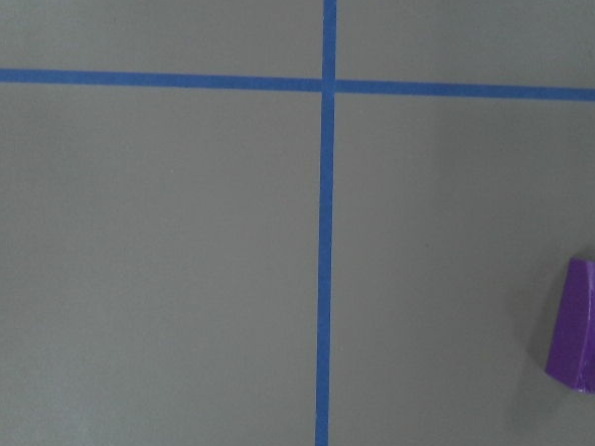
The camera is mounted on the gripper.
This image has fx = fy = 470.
Along the camera's viewing axis, the point at (435,61) is 35.7 centimeters out.
Measured in 3D, the distance from the point at (232,228) to the point at (496,135) is 21.7 centimeters.
The scene depth at the point at (522,190) is 36.3 centimeters.
The direct distance between the point at (461,345) and the point at (435,61) works out to 22.1 centimeters.
The actual distance between the point at (522,190) and the point at (355,195) is close to 13.1 centimeters.
The distance from the camera to the point at (232,228) is 35.5 centimeters.
